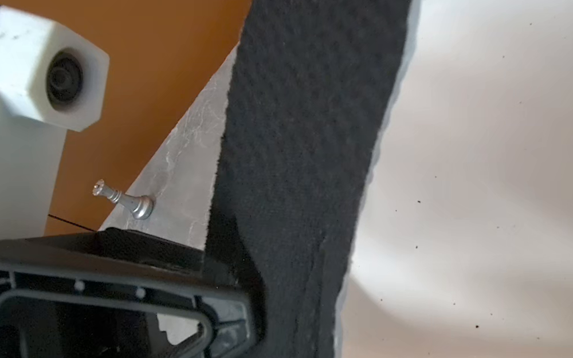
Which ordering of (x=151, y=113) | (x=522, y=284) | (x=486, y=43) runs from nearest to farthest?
(x=522, y=284) → (x=486, y=43) → (x=151, y=113)

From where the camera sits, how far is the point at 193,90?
0.584 m

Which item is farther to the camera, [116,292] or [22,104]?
[22,104]

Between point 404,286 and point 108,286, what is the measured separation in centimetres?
21.7

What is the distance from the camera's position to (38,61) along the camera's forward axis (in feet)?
0.465

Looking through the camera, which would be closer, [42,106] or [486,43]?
[42,106]

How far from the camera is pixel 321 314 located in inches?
3.79

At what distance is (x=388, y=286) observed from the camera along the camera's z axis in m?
0.283

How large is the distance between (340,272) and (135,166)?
0.552 m

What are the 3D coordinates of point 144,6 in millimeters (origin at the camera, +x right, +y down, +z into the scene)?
(-171, -197, 514)

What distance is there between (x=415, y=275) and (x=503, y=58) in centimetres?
18.0

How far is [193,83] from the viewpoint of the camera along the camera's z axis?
0.580m

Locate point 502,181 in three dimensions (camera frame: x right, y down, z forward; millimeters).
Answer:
(156, 2, 262)

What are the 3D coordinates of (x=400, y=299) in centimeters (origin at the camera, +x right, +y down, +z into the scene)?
(8.5, 8.4, 27.3)

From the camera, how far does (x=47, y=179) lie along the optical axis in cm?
15.7

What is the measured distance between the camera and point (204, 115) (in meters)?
0.530

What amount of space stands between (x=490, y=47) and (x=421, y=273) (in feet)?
0.612

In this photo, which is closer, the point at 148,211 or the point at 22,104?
the point at 22,104

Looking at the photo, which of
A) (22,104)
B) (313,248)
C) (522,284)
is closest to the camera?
(313,248)

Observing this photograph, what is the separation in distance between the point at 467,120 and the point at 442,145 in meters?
0.027

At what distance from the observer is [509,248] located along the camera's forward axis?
9.55 inches

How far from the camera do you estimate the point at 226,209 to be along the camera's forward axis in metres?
0.134

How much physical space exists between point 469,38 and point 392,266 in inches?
7.77
